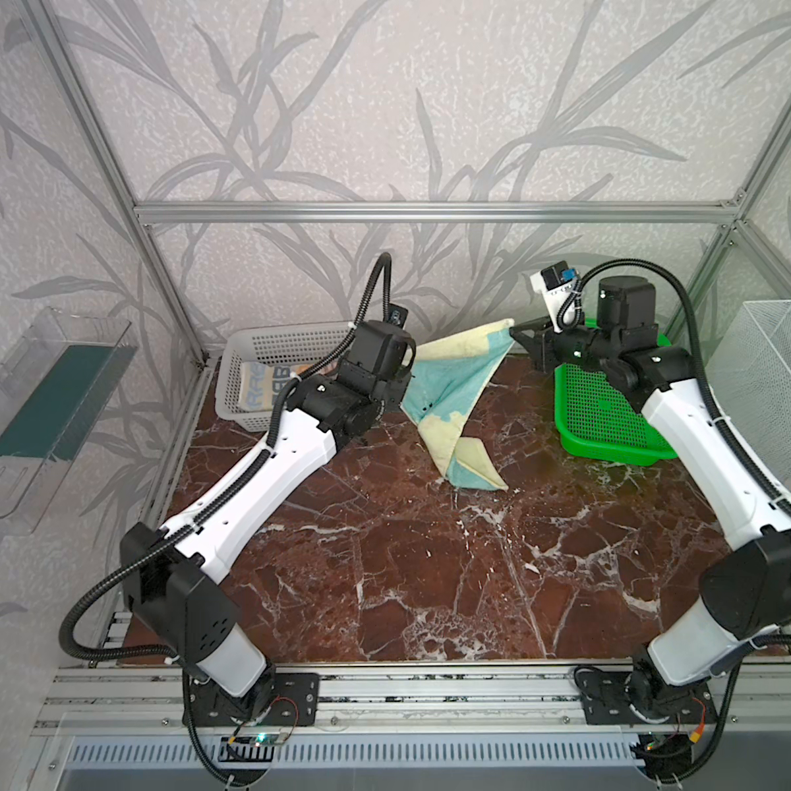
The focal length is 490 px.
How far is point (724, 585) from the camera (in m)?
0.48
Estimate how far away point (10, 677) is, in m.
0.69
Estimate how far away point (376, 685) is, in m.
0.78
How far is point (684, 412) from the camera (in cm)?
52.3
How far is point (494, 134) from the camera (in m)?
0.88
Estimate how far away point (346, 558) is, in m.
0.90
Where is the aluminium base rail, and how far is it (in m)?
(80, 701), 0.765 m
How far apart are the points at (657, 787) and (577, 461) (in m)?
0.54
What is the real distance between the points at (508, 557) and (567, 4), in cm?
91.3
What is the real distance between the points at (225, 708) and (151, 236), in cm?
87.7
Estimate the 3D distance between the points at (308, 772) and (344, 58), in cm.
109.3
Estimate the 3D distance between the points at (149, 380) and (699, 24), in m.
1.20
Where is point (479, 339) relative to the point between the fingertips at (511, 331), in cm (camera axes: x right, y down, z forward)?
-5.2, 1.3, 0.0
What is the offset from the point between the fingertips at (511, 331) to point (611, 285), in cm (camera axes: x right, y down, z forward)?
8.5, -3.2, -18.5
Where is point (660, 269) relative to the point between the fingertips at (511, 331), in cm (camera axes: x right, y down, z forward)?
16.1, -5.9, -15.4
